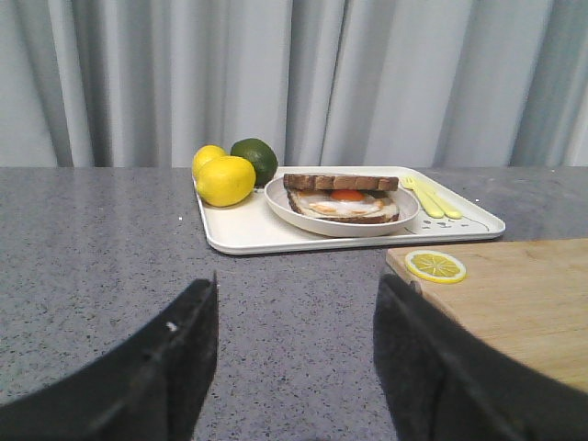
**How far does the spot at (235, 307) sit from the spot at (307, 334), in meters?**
0.068 m

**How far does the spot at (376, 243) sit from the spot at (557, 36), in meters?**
0.631 m

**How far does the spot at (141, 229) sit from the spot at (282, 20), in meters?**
0.379 m

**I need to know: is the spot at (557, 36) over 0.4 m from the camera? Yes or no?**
Yes

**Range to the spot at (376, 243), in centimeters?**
51.3 cm

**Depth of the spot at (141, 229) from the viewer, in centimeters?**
51.2 cm

